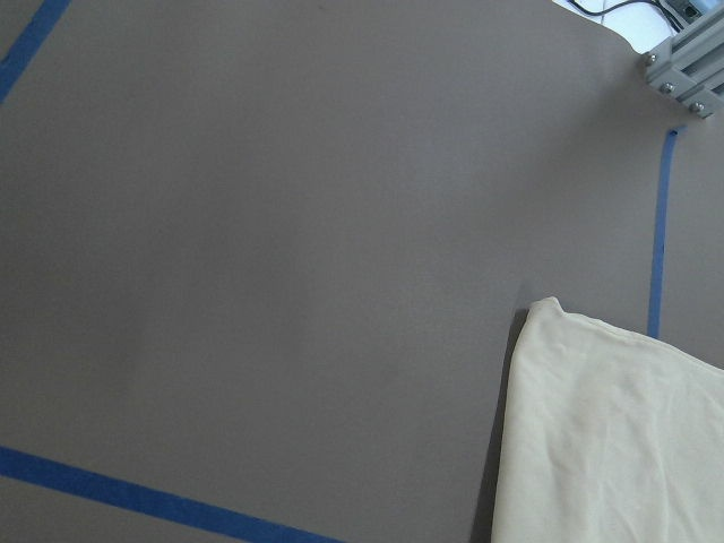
the spot at column 654, row 213 range from camera: 381 mm
the spot at column 264, row 87 depth estimate: 292 mm
greater camera distance (the spot at column 484, row 422, the spot at column 210, row 364): the spot at column 484, row 422
camera proximity the spot at column 401, row 310 vs the spot at column 444, row 77: the spot at column 401, row 310
lens-to-spot at column 422, row 226 distance: 306 mm
distance the spot at column 210, row 364 to the spot at column 401, row 310: 103 mm
3D dist the spot at column 654, row 213 to the spot at column 422, row 226: 193 mm
